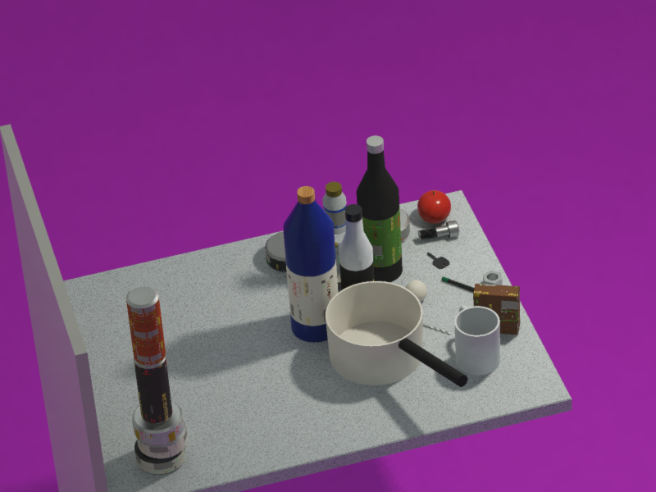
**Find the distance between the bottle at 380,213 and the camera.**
around 16.3 feet

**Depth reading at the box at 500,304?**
around 16.1 feet

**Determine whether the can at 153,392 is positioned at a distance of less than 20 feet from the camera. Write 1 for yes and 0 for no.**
1

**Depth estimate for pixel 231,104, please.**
around 21.8 feet

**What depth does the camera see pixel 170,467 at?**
around 15.5 feet

